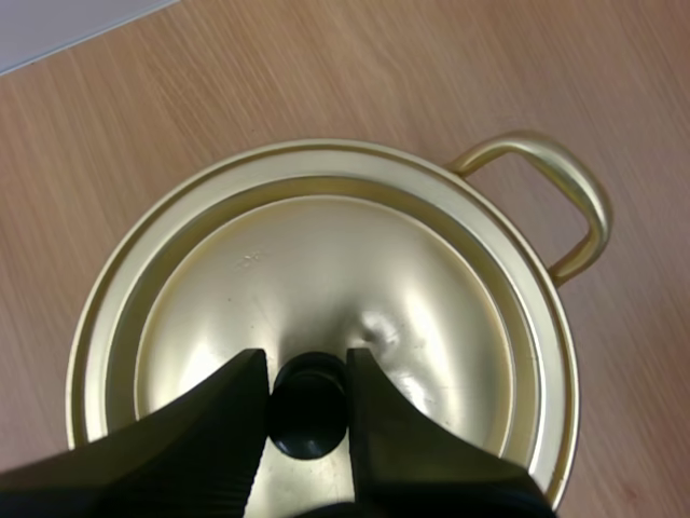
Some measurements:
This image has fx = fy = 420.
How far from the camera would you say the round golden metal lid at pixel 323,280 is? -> Roughly 14.4 cm from the viewpoint.
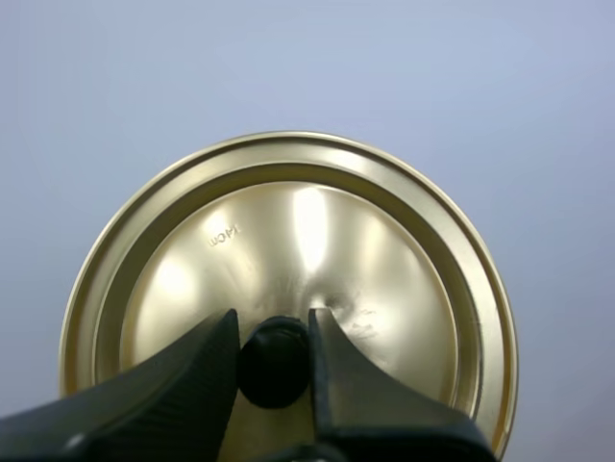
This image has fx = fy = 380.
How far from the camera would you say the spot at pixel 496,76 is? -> Roughly 32.3 cm from the viewpoint.
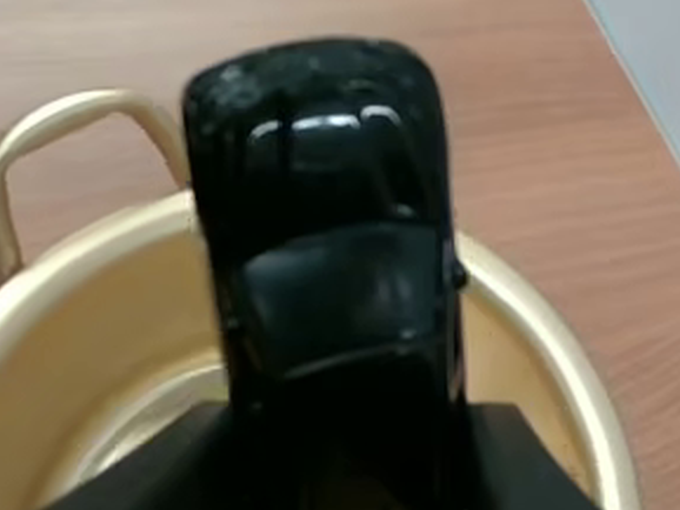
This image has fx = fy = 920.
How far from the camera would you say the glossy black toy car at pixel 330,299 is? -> Roughly 9.9 cm from the viewpoint.
